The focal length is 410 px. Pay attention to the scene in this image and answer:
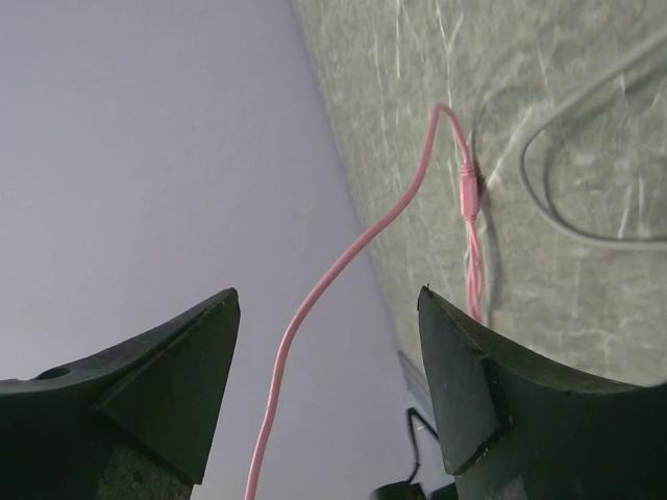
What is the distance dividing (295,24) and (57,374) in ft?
2.11

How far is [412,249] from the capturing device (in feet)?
1.44

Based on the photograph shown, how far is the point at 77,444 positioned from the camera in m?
0.06

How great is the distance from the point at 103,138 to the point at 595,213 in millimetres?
625

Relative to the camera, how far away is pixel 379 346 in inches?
27.17

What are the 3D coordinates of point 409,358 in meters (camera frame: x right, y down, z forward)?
(0.107, 0.175, 0.644)

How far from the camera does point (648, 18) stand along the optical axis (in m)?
0.13

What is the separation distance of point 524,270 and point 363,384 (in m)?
0.51

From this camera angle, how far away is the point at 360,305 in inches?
26.58

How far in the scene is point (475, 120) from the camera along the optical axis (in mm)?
237

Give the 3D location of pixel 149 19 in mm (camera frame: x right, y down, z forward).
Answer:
(-272, -325, 576)

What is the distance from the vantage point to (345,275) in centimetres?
66.5

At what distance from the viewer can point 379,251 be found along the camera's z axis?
0.58 m

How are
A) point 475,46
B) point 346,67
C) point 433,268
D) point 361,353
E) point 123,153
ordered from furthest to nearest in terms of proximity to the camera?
1. point 361,353
2. point 123,153
3. point 346,67
4. point 433,268
5. point 475,46

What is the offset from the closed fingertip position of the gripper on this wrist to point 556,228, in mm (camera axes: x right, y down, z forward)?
(111, -28, 51)

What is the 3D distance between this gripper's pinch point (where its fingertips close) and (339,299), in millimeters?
523

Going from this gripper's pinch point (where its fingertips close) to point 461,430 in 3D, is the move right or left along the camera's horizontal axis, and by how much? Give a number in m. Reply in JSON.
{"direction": "right", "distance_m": 0.033}

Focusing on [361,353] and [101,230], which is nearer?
[101,230]

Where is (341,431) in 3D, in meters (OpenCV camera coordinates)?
(0.000, 0.314, 0.696)

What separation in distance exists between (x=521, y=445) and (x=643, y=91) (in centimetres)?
13.1

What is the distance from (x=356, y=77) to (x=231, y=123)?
0.856 feet

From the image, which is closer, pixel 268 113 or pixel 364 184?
pixel 364 184

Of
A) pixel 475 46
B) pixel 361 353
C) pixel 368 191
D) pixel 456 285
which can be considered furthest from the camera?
pixel 361 353

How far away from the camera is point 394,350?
2.284 ft

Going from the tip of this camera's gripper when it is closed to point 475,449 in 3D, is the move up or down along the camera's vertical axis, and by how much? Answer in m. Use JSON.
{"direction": "down", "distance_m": 0.023}

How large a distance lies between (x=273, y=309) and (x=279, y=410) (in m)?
0.17
